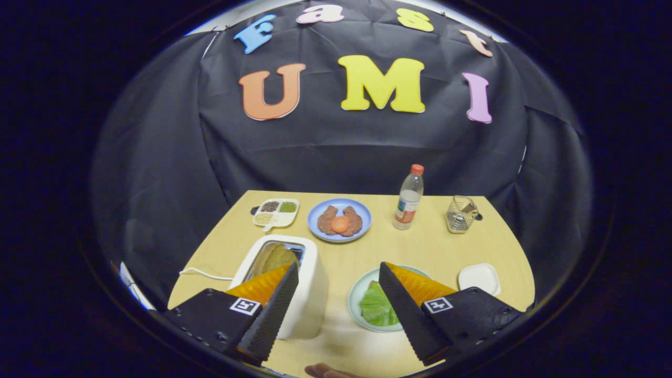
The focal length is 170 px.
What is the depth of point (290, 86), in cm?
55.9
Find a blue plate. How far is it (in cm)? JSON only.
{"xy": [339, 202], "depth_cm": 62.2}
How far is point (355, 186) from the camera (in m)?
0.812
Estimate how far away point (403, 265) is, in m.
0.378
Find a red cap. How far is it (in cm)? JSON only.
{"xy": [416, 168], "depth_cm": 40.0}
